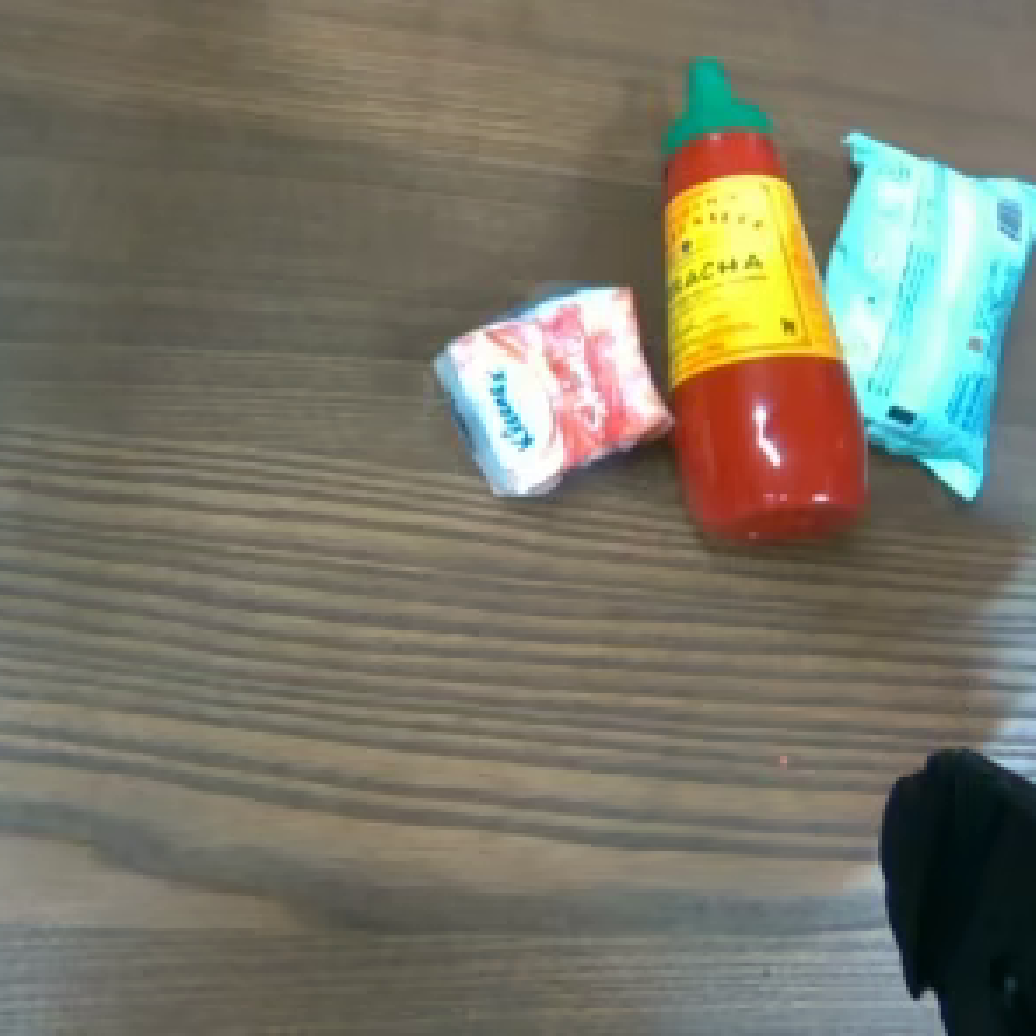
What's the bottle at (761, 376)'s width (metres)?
0.050 m wide.
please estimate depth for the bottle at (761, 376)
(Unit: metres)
0.365 m from the camera.
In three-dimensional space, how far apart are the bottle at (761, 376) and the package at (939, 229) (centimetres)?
The distance is about 11.3 cm.
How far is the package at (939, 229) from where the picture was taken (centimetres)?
That's 41.6 cm.
